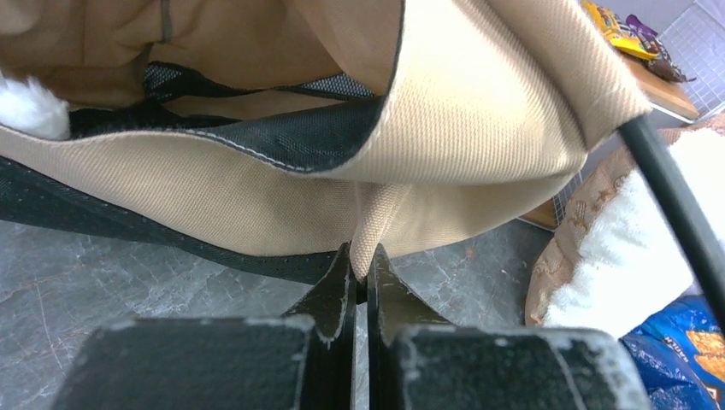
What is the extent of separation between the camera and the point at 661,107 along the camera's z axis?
0.438 meters

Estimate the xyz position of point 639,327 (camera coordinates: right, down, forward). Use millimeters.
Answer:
(376, 170, 508)

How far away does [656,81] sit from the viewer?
45.3cm

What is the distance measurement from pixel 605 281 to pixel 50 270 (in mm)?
548

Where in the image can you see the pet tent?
(479,112)

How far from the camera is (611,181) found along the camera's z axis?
0.351 metres

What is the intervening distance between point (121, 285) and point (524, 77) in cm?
39.5

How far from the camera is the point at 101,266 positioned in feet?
1.165

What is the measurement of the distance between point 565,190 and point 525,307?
9.43 inches

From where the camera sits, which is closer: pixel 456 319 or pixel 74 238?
pixel 74 238

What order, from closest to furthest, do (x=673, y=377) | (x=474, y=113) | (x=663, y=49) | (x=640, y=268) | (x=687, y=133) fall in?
(x=474, y=113)
(x=687, y=133)
(x=640, y=268)
(x=673, y=377)
(x=663, y=49)

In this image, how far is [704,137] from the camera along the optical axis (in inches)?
12.56

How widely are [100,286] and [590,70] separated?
415 mm

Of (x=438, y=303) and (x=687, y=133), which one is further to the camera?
(x=438, y=303)

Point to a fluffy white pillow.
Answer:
(633, 257)

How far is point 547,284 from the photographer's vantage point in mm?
438

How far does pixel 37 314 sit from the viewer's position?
31.7 centimetres

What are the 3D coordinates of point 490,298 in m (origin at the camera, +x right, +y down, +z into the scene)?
(0.163, 0.125, 0.494)

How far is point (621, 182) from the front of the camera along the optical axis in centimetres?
33.8
